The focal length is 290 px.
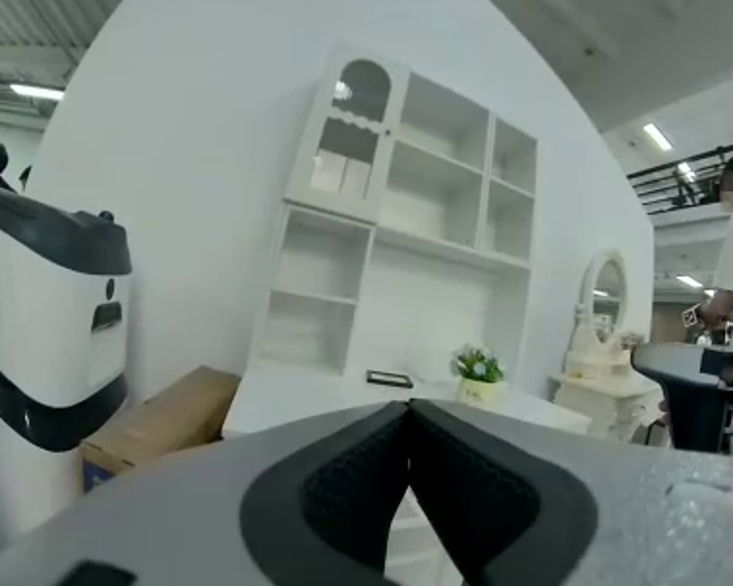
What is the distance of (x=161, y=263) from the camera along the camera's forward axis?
976 mm

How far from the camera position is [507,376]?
1138 mm

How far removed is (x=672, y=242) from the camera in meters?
3.224

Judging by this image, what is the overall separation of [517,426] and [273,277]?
832 millimetres

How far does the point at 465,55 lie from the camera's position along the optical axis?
4.128 feet

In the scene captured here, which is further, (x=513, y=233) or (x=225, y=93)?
(x=513, y=233)

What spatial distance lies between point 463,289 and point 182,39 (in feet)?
5.634

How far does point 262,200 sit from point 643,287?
9.222ft

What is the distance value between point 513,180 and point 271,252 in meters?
1.142

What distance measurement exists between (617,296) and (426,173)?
171.6 centimetres

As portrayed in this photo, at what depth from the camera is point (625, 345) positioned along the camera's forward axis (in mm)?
1462

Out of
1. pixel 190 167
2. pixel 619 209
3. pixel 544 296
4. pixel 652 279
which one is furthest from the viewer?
pixel 652 279

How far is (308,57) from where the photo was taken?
41.43 inches

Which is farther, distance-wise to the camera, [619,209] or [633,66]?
[633,66]

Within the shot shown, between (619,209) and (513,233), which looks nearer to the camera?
(513,233)

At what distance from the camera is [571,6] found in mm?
2450

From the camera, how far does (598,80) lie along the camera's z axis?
3.359m

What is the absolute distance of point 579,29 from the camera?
2.756m

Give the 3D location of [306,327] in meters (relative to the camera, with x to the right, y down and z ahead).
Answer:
(-0.226, 0.132, 1.110)

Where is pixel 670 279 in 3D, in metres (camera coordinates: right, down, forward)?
(5.864, -0.048, 3.924)

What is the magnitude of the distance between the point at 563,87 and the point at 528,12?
10.492 ft

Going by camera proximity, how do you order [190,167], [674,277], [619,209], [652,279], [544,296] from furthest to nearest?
[674,277] → [652,279] → [619,209] → [544,296] → [190,167]

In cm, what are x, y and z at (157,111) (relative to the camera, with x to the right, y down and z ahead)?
(-86.7, -68.6, 92.6)
